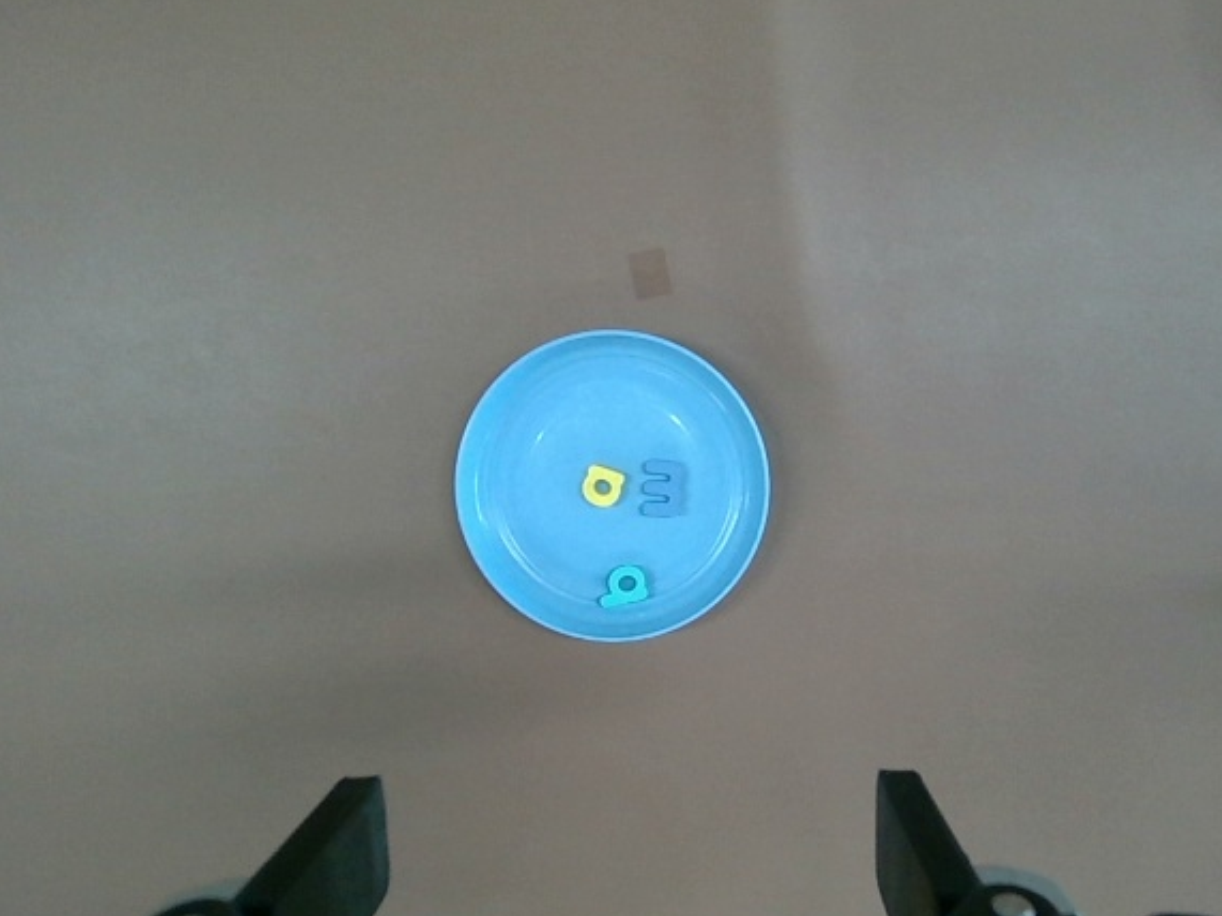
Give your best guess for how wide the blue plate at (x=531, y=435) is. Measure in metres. about 0.200 m
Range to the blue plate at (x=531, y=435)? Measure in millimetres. about 537 mm
